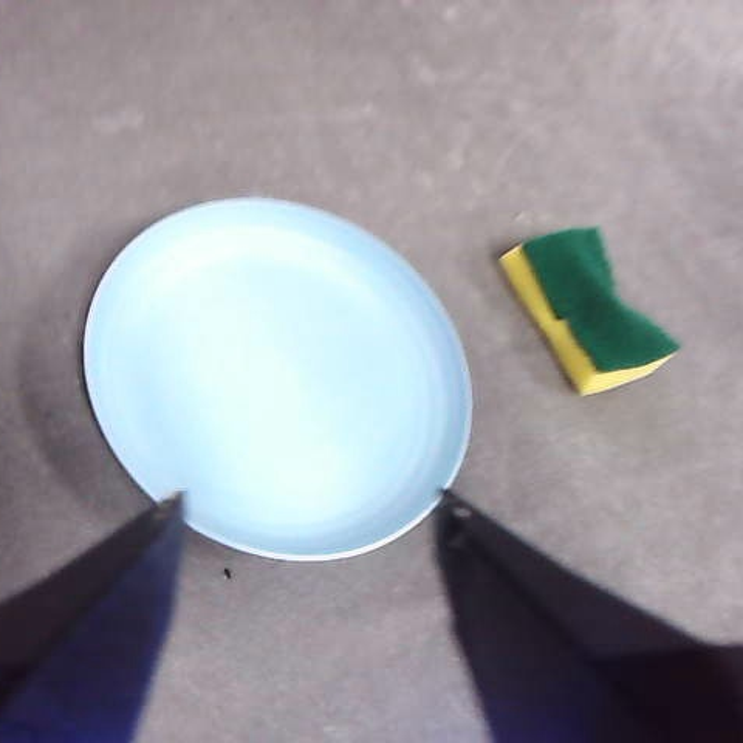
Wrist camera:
If an object at the centre and the sponge were listed from right to left, would the sponge be listed after or before the centre object? Return JSON.
=> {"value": "before"}
If the sponge were slid left in the camera's view with the gripper held still, would the two get closer? Return JSON.
=> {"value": "yes"}
